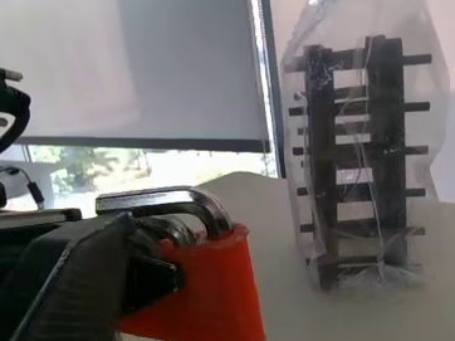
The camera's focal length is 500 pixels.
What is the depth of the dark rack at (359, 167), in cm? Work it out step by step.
Physical span ≈ 19.0 cm
Opposite edges: (359, 48), (359, 268)
Span in the image = 268 − 48 = 220 px
Depth = focal length × physical span ÷ span in the image = 500 × 19.0 ÷ 220 = 43.2 cm
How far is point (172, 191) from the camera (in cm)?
12.3
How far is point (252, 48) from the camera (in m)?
0.929
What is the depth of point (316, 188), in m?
0.445
